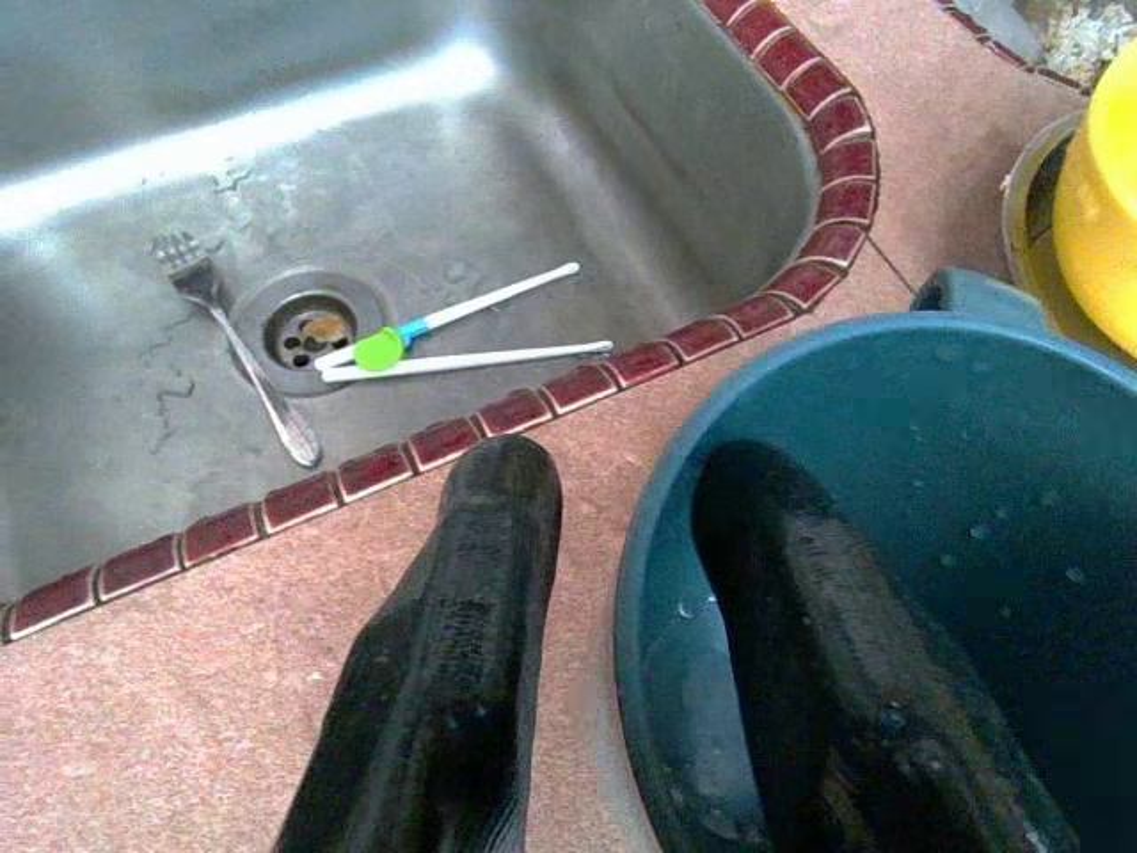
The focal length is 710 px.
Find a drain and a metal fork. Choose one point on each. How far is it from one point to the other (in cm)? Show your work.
Drain: pixel (306, 315), depth ≈ 40.1 cm
Metal fork: pixel (190, 271), depth ≈ 40.2 cm
Difference across the image ≈ 7.1 cm
Depth difference = 40.2 - 40.1 = 0.1 cm
Total distance = √(difference across the image² + depth difference²) = √(7.1² + 0.1²) = 7.1 cm
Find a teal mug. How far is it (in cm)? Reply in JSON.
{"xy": [969, 436], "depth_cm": 11.8}
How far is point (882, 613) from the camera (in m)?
0.06
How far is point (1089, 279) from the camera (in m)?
0.17
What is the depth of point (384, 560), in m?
0.17
